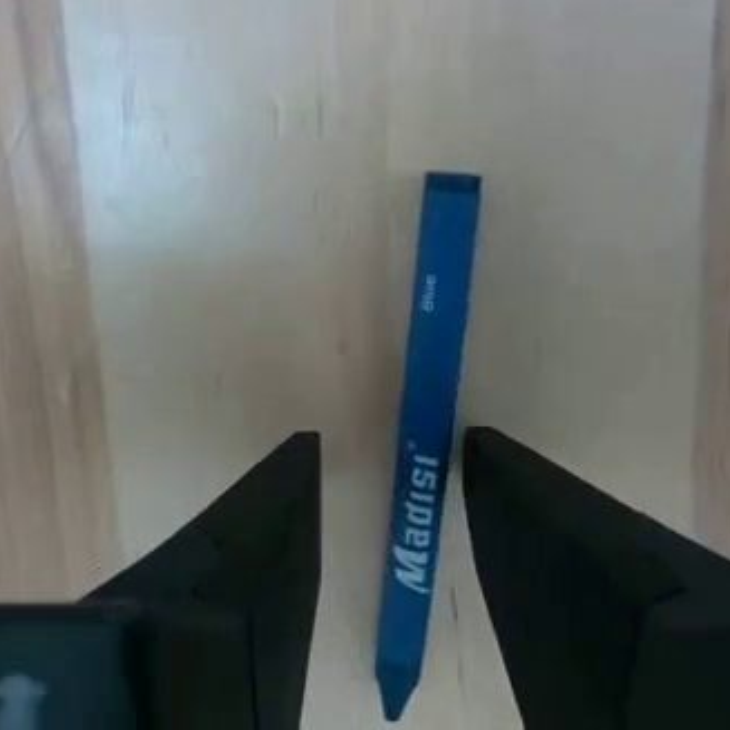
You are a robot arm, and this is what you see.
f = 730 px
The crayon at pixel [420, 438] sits 8 millimeters from the gripper's fingertips.
